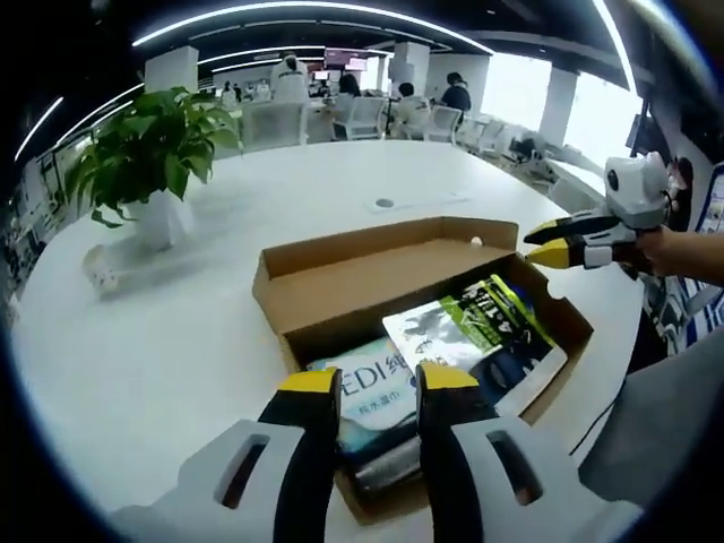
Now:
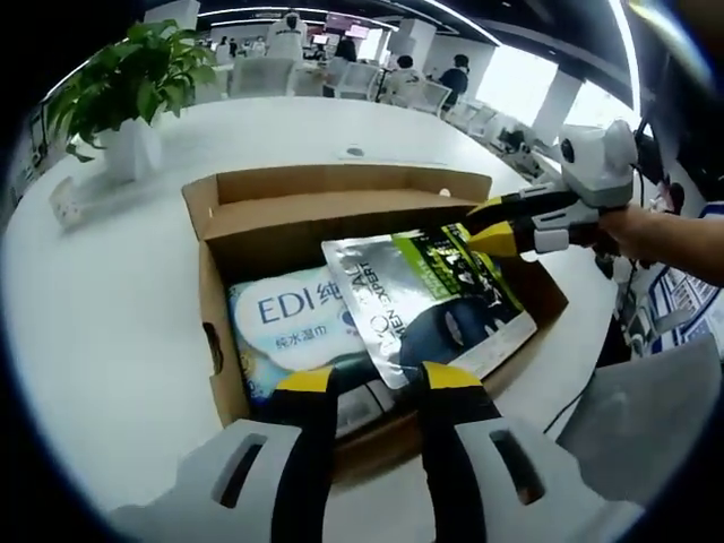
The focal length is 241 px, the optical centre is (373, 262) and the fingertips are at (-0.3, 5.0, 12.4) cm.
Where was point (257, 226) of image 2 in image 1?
[327, 318]
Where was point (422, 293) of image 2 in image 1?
[471, 351]
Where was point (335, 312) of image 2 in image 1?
[404, 379]
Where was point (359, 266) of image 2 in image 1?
[417, 336]
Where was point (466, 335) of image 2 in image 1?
[508, 379]
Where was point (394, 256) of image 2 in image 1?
[444, 321]
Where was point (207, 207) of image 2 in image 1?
[268, 293]
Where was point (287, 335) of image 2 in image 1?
[368, 403]
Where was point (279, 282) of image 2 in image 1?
[352, 358]
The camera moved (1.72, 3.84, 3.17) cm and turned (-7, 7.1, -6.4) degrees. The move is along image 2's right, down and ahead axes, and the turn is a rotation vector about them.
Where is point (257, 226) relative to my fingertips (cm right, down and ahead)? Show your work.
Same point in image 1: (327, 318)
Lens distortion: too large to triangulate
Depth ≈ 14.8 cm
Right of the camera ≈ -7.8 cm
Down from the camera ≈ -2.4 cm
Offset = (right, down, depth) − fingertips = (-7.8, -2.4, 14.8) − (-0.3, 5.0, 12.4) = (-7.5, -7.4, 2.4) cm
Would the fingertips close on that exact spot? no
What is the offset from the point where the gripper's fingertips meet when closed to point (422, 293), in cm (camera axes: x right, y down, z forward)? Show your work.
Same point in image 1: (471, 351)
Lens distortion: too large to triangulate
Depth ≈ 17.4 cm
Right of the camera = (x − centre x) × depth / focal length = (422 − 373) × 17.4 / 241 = 3.5 cm
Down from the camera = (y − centre y) × depth / focal length = (293 − 262) × 17.4 / 241 = 2.2 cm
Offset = (right, down, depth) − fingertips = (3.5, 2.2, 17.4) − (-0.3, 5.0, 12.4) = (3.8, -2.8, 5.0) cm
Would the fingertips close on that exact spot? no
